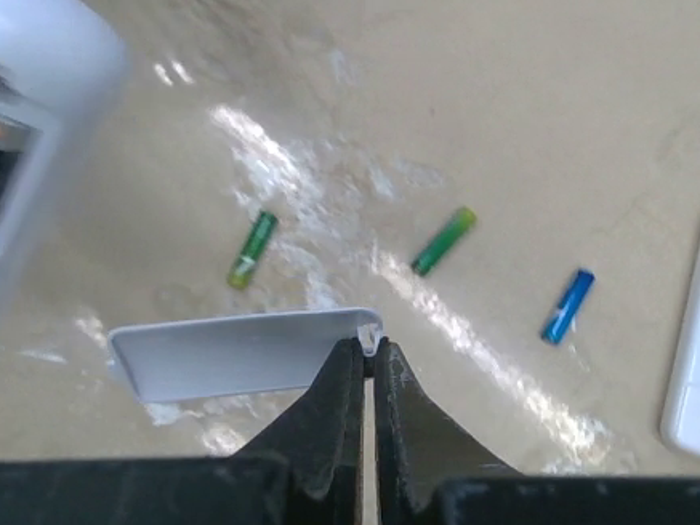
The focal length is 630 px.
Tell me how far into the scene the surface at (28, 152) sits, measured from the camera.
I'd say 14.5 cm.
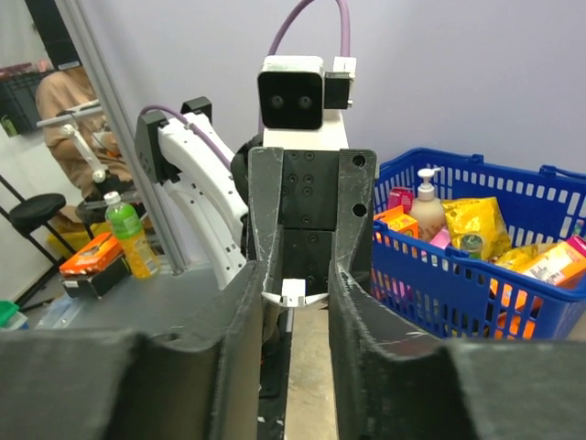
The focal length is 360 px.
Tell me how far into the scene the surface at (234, 338) sits, measured from the camera.
I'd say 7.2 cm.
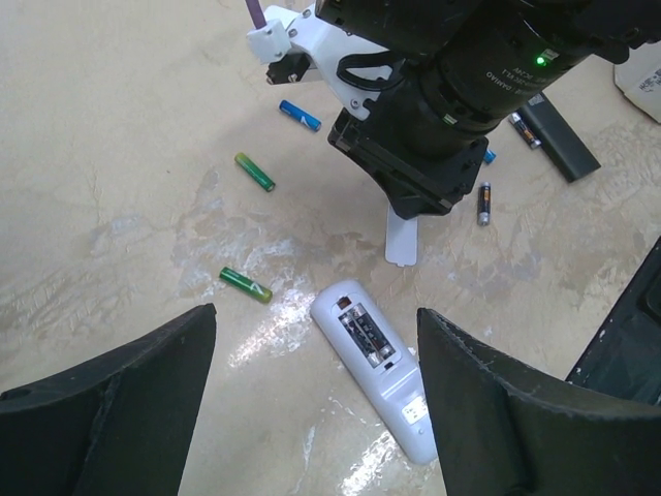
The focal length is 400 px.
Tell me how far into the scene the surface at (122, 160) sits, measured from the camera.
I'd say 34.6 cm.
